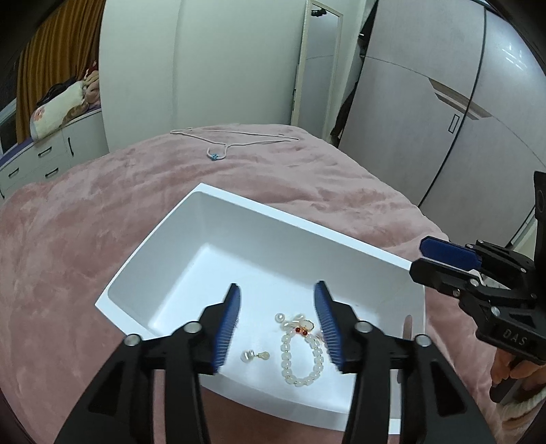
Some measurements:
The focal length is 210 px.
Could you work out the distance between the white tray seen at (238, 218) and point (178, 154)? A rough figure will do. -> 320 millimetres
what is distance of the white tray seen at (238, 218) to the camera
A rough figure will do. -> 239 millimetres
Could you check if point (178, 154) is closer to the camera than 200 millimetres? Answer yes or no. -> no
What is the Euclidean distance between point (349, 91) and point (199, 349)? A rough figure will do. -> 1960 millimetres
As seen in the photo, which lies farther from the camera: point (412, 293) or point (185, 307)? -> point (185, 307)
